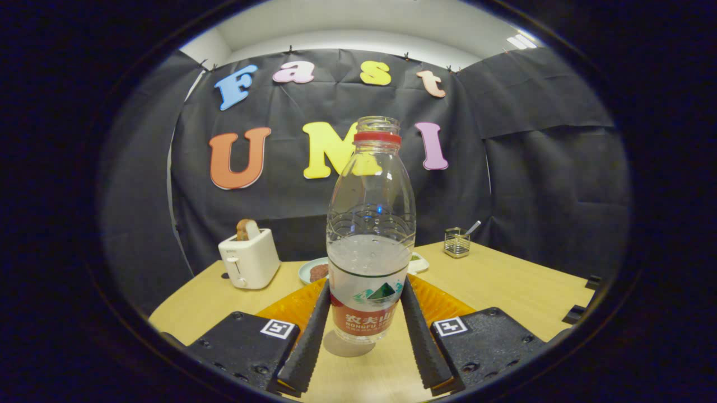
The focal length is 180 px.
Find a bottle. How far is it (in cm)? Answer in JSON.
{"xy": [372, 207], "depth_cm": 9.4}
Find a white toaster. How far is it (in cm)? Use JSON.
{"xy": [250, 256], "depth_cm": 38.5}
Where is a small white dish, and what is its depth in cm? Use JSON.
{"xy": [305, 270], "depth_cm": 51.4}
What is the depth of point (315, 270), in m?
0.474
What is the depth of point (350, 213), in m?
0.097
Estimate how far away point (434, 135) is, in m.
0.868
